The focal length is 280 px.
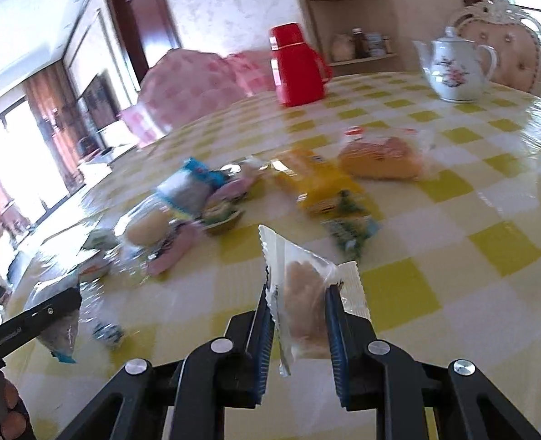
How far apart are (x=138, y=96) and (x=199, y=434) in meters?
1.49

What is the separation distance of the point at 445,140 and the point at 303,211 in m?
0.25

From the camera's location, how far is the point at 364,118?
499mm

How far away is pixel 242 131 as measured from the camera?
0.65m

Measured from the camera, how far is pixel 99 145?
4.04 metres

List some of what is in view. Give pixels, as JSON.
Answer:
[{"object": "carved cream chair", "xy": [512, 44]}]

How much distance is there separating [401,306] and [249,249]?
15.5cm

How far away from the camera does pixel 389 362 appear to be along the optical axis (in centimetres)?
6.4

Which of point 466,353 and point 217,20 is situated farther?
point 217,20

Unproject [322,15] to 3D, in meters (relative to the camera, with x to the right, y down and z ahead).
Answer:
(0.225, -1.009, 1.096)

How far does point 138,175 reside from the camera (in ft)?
2.12

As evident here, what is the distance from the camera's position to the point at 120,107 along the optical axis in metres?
2.84

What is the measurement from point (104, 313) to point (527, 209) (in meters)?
0.46

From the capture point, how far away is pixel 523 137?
290 mm

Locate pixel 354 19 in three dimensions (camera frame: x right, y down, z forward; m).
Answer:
(0.407, -1.053, 1.143)

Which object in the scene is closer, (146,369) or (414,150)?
(146,369)

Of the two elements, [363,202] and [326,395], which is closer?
[326,395]

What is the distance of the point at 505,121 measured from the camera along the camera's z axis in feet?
1.13
